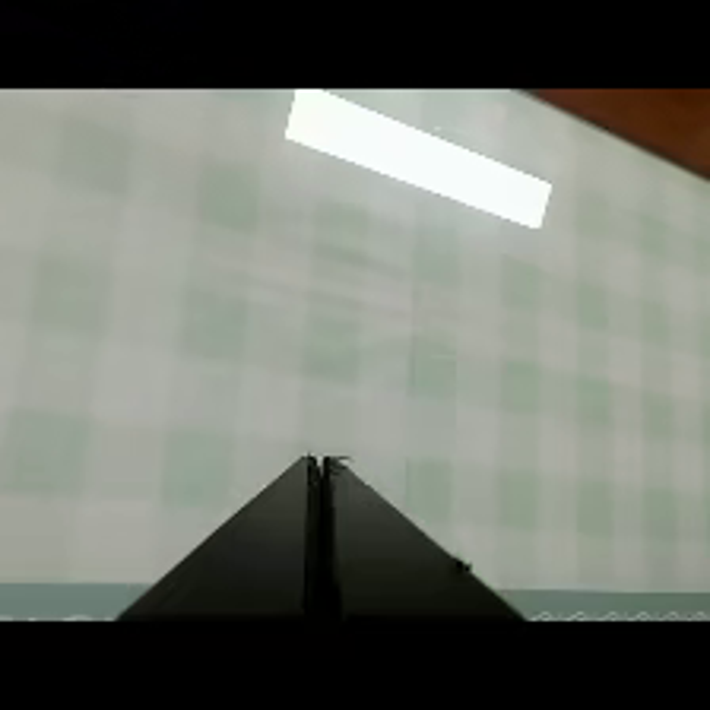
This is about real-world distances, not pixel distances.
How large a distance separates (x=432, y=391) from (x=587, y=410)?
0.15m

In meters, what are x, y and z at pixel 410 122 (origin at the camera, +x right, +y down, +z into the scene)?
(0.055, -0.168, 0.521)

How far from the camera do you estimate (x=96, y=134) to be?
0.40 meters

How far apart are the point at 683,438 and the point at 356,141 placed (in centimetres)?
36.4

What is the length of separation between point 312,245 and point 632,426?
0.30 metres

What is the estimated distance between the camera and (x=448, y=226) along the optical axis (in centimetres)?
52.5

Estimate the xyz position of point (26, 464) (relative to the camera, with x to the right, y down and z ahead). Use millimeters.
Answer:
(-143, 46, 358)

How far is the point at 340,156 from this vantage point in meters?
0.49

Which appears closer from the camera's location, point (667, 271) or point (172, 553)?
point (172, 553)

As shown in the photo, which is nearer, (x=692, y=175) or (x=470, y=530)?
(x=470, y=530)

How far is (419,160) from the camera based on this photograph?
1.708 ft

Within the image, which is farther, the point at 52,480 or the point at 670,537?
the point at 670,537

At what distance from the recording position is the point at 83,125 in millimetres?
400

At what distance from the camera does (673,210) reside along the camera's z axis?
26.30 inches

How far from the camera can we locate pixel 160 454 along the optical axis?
392mm

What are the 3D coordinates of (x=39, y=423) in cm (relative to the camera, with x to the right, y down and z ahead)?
(-13.9, 2.7, 36.4)

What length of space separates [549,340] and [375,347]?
157 millimetres

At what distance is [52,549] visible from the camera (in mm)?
356

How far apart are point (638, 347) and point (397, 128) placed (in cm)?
26.8

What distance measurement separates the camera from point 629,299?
0.62 m

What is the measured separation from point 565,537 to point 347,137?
312 millimetres
